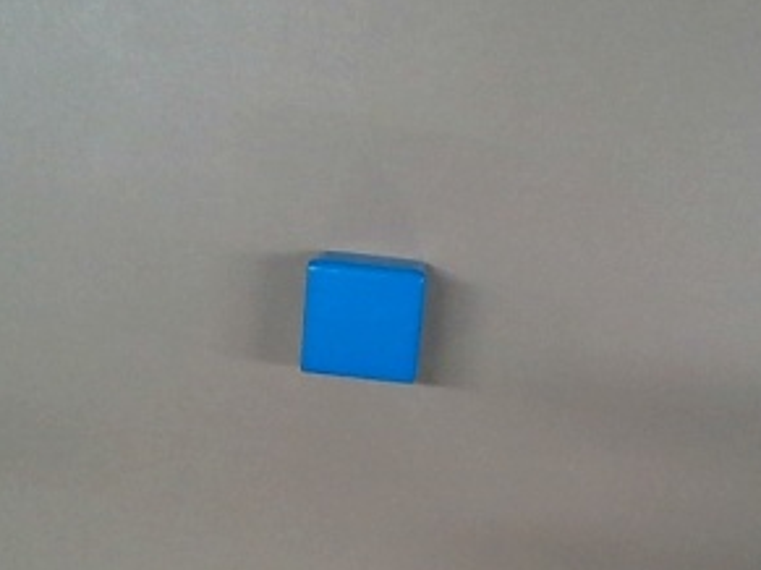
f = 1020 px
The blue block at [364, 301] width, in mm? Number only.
50

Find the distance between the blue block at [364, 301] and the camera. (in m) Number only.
0.434

